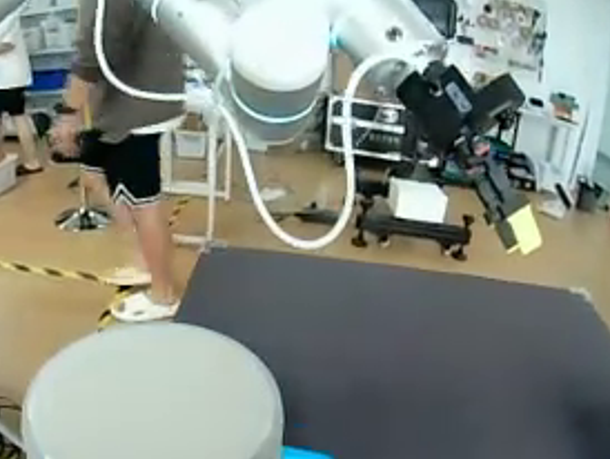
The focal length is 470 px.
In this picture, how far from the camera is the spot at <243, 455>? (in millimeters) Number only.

64

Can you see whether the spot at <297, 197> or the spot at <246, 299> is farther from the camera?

spot at <297, 197>

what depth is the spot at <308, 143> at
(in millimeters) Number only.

4089

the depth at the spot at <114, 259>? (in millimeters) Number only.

2058

